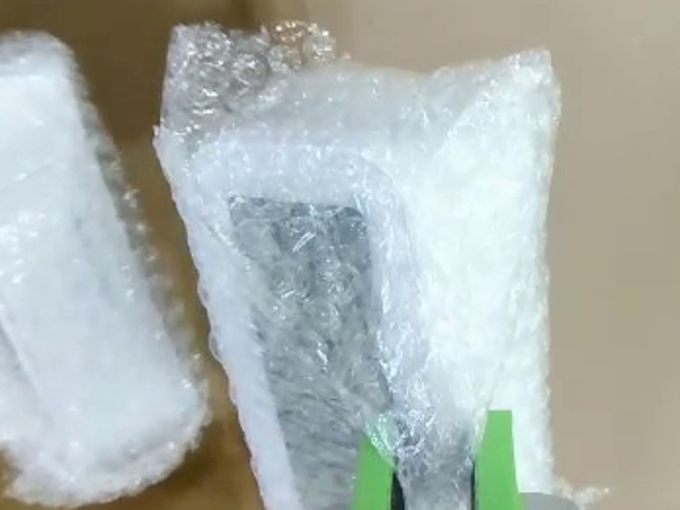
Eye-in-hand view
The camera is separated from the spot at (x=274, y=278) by 141 mm.
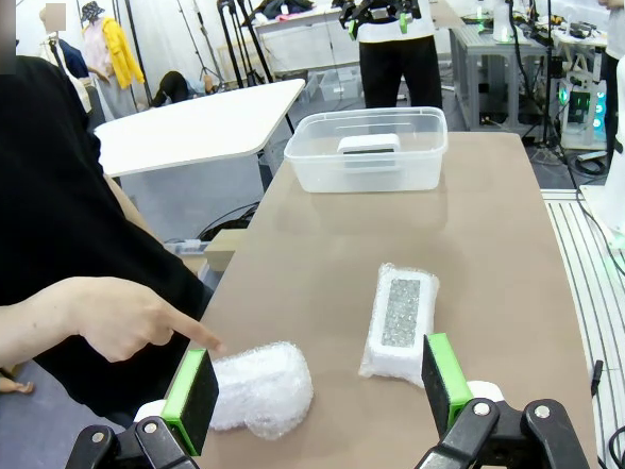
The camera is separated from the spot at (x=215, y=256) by 1829 mm.
